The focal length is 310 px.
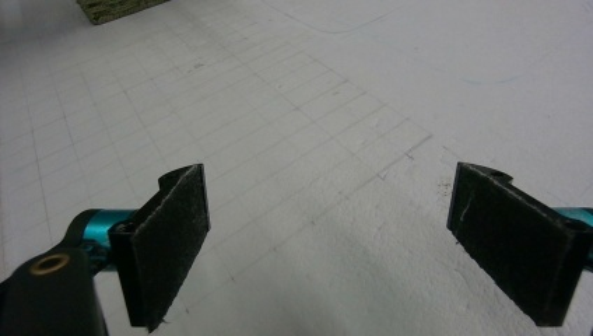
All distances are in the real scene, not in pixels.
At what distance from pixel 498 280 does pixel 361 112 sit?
0.478 ft

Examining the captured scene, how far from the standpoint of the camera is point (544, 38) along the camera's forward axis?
0.798 ft

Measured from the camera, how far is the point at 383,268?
5.48 inches

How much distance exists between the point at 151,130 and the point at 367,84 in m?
0.160

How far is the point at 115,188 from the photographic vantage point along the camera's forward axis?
18.5 cm

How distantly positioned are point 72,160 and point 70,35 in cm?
21.1

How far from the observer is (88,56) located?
0.974 ft

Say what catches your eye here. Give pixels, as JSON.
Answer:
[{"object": "basket", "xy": [119, 7]}]

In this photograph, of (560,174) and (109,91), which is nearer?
(560,174)

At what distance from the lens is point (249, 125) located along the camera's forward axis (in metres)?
0.210

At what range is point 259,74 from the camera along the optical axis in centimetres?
24.8

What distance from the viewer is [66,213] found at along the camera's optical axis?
0.578 ft

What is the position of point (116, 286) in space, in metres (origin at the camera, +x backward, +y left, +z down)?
(-0.142, 0.084, 0.056)

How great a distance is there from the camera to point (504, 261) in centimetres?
7.6

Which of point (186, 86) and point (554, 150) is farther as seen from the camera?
point (186, 86)

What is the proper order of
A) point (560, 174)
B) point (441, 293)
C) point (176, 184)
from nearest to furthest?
point (176, 184) → point (441, 293) → point (560, 174)

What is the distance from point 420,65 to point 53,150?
277mm

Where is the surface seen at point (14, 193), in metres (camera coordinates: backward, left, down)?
(-0.190, 0.177, 0.017)
